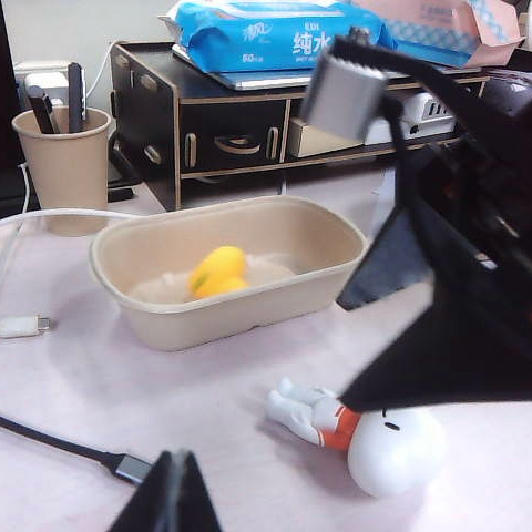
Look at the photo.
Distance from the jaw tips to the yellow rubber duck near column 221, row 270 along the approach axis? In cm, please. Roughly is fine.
23
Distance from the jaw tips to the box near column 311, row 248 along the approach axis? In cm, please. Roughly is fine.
30
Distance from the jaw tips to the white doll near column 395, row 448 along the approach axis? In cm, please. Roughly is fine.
10
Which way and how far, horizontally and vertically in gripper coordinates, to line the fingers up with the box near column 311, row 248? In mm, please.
73 right and 103 down
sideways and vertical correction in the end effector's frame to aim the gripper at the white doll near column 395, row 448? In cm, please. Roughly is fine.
8 right and 10 down
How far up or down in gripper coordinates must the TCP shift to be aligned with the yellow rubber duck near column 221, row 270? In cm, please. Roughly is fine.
9 down
